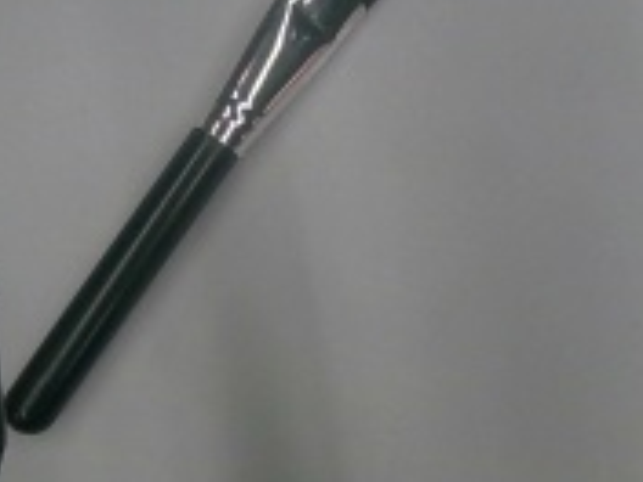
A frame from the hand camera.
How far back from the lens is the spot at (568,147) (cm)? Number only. 18.7
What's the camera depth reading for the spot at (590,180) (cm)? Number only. 18.7
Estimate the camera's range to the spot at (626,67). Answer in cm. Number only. 19.0
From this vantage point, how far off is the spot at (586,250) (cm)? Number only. 18.6
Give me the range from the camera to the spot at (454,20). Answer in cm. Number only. 18.7
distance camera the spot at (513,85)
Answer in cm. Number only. 18.7
